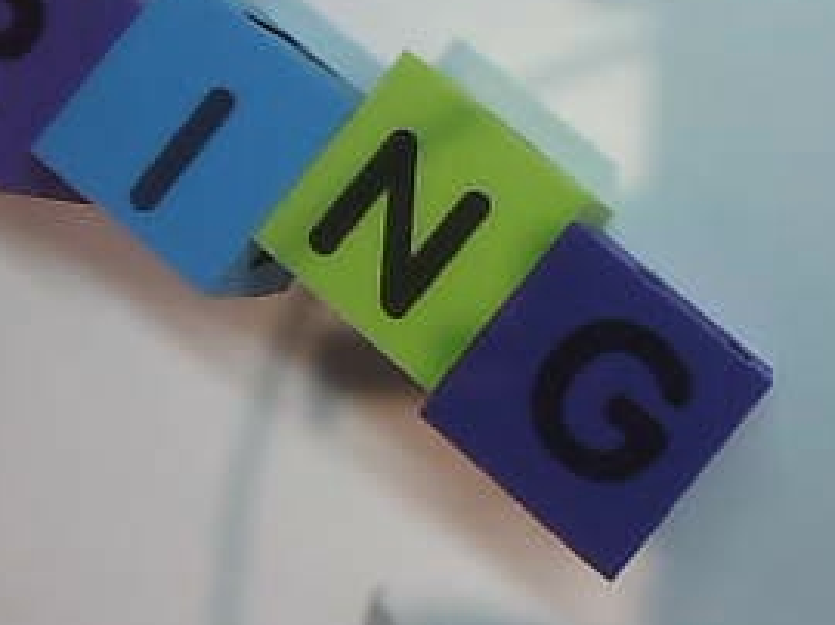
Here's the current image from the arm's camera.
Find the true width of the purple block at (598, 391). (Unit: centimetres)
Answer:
4.9 centimetres
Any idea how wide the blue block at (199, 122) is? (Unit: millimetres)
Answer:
48 millimetres
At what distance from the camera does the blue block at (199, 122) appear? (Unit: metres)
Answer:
0.291 metres
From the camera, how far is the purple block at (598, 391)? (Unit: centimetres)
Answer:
27.3 centimetres
